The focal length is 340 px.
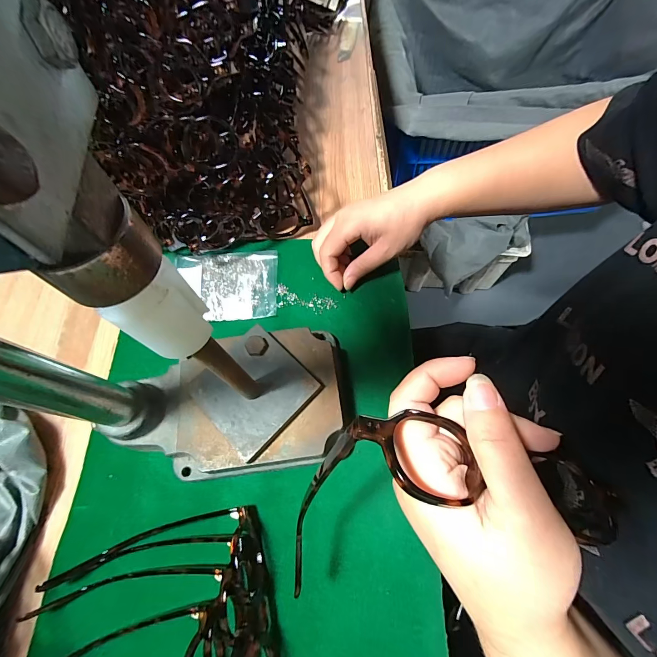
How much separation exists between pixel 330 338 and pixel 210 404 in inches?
4.70

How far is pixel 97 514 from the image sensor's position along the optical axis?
0.274 m

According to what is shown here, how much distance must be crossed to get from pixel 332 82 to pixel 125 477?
21.58 inches

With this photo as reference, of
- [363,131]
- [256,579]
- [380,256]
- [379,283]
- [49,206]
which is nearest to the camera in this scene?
[49,206]

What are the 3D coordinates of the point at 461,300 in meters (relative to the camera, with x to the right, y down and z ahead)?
(0.461, -0.098, 1.166)

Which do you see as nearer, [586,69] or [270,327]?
[270,327]

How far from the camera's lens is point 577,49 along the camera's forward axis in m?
0.944

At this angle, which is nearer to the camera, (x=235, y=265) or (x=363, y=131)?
(x=235, y=265)

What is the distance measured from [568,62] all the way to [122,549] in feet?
4.746

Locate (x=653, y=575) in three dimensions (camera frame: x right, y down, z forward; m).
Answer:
(0.135, 0.103, 0.140)

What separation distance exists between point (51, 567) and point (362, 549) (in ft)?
0.794

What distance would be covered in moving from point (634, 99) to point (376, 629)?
0.425 metres

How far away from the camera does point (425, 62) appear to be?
3.246 feet

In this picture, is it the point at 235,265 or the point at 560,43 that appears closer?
the point at 235,265

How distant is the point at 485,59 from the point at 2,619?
4.559 feet

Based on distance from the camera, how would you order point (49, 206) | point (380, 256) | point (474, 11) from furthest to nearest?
point (474, 11)
point (380, 256)
point (49, 206)

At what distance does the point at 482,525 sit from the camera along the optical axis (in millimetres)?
132

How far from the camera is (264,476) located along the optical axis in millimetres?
277

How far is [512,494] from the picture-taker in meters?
0.128

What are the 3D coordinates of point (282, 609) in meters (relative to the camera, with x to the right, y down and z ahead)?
(-0.033, 0.201, 0.241)

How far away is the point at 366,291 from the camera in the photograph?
0.342 m

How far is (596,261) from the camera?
1131 millimetres

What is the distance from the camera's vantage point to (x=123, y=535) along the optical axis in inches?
10.29
